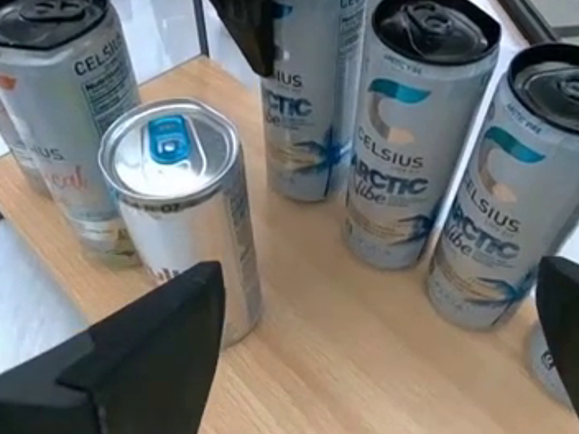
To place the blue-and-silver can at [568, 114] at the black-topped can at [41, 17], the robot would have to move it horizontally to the left in the image.
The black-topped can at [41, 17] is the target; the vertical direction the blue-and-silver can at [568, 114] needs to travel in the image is up.
